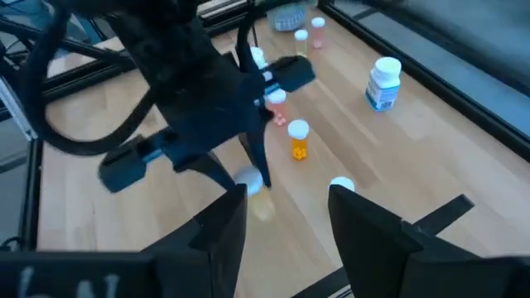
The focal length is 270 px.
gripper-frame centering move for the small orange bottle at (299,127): right 3.4 centimeters, down 4.1 centimeters
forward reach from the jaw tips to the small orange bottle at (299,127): 23.9 centimeters
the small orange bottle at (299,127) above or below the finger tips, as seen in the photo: above
